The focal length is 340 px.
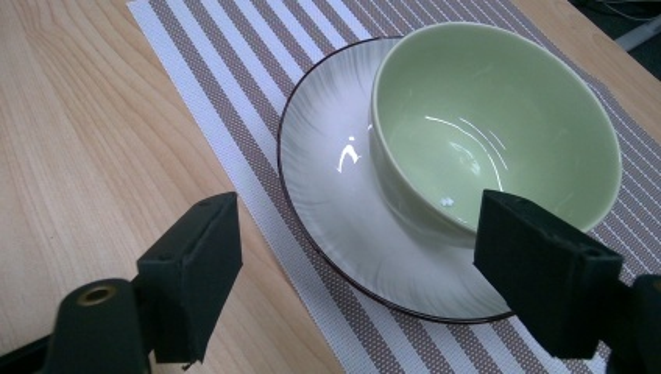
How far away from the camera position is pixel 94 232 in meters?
0.18

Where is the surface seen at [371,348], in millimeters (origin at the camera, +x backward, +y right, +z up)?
(-178, 22, -85)

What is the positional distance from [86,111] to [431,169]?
0.718 feet

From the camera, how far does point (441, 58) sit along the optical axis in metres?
0.20

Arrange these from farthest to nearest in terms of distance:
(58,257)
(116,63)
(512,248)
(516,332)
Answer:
(116,63) > (516,332) > (58,257) > (512,248)

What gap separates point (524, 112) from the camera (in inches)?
7.94

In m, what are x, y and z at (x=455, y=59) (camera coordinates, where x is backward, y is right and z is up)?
(-0.198, 0.074, 0.074)

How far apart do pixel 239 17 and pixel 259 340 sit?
0.23 m

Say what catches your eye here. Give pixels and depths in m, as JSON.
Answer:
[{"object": "plate", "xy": [335, 194], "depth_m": 0.202}, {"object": "bowl", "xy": [499, 123], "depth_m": 0.213}]

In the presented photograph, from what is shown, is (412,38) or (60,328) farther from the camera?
(412,38)

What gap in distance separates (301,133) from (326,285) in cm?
8.9

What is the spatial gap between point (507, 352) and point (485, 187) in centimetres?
9.8

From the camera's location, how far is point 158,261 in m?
0.06

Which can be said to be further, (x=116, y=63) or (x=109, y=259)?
(x=116, y=63)

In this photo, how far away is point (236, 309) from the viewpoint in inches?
6.89

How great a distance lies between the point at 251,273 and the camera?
18.3 cm

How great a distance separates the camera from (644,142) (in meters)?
0.27

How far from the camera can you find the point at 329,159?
8.30 inches
